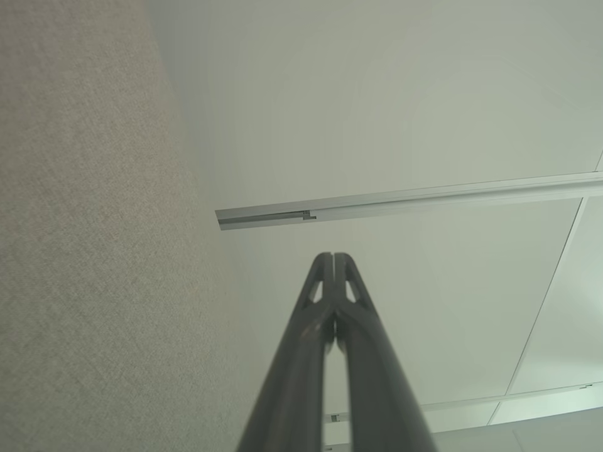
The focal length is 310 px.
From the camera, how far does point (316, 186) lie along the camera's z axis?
2.508ft

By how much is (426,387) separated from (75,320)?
51.47 inches

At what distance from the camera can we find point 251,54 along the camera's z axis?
623 mm

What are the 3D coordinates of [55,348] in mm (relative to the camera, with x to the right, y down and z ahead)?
(-133, 66, 174)

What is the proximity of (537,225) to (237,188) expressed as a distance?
0.82 metres

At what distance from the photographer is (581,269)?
82.4 cm

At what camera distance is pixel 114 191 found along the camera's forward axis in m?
0.24

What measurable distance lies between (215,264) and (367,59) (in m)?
0.51

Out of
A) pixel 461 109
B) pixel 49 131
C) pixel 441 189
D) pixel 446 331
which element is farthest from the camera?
pixel 446 331

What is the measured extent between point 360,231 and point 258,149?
334 mm

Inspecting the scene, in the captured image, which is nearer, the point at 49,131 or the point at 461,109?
the point at 49,131

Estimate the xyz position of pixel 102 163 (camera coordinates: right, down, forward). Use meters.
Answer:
(-0.138, -0.044, 0.231)

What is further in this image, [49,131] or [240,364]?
[240,364]

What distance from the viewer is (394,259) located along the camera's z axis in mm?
861

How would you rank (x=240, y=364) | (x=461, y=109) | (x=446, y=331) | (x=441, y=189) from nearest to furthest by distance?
1. (x=240, y=364)
2. (x=461, y=109)
3. (x=441, y=189)
4. (x=446, y=331)

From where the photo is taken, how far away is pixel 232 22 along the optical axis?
0.60 metres

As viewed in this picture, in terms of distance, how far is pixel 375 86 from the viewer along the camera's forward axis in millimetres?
645

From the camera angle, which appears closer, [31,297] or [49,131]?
[31,297]

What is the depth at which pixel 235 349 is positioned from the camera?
450mm

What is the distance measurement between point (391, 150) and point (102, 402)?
2.227 ft

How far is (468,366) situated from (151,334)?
1.23 m

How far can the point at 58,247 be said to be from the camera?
0.19 meters

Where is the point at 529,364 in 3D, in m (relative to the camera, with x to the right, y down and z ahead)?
(0.897, 0.549, 1.065)
